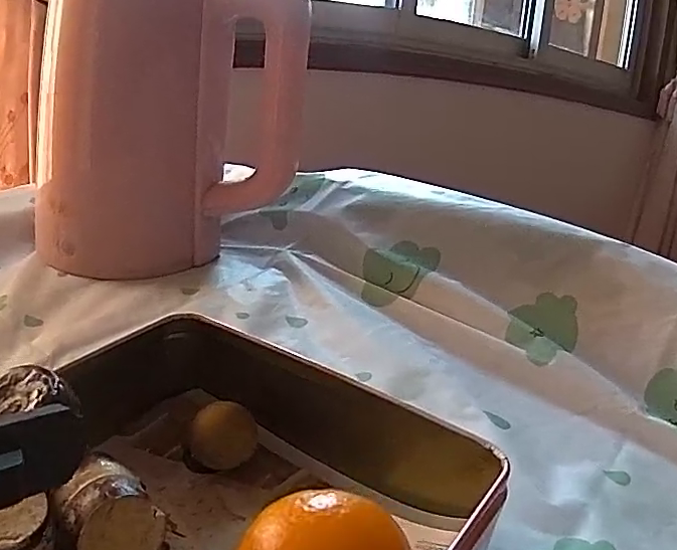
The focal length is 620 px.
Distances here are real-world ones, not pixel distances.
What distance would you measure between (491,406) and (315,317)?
115 mm

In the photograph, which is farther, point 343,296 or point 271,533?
point 343,296

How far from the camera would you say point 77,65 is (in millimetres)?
355

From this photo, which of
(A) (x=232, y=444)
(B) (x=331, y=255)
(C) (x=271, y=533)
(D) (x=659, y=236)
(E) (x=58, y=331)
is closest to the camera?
(C) (x=271, y=533)

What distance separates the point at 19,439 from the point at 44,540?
6.4 cm

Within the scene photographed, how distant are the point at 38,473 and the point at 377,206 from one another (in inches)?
13.06

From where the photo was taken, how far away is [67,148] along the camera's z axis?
37.4 cm

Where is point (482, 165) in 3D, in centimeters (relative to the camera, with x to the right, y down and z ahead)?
(38.9, -31.1, 165.3)

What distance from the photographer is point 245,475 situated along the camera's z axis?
227mm

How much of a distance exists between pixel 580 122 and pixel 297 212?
1.663 meters

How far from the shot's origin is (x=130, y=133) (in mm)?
368

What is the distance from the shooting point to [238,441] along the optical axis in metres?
0.221

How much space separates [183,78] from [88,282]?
0.474 ft

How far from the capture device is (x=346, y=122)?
1.365 meters

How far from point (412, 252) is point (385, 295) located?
4.1 centimetres

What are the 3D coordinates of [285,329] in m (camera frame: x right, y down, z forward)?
(-0.029, 0.030, 0.340)

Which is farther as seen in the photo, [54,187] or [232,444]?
[54,187]

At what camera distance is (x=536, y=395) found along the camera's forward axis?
0.986 feet

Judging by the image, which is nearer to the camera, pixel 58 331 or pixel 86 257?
pixel 58 331

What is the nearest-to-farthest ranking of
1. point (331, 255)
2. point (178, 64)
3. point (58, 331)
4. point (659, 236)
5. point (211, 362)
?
point (211, 362) < point (58, 331) < point (178, 64) < point (331, 255) < point (659, 236)

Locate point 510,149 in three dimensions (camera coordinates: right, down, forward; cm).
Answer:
(48.3, -37.2, 169.6)

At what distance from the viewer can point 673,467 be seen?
0.260 meters

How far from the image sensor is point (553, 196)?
187.2 cm
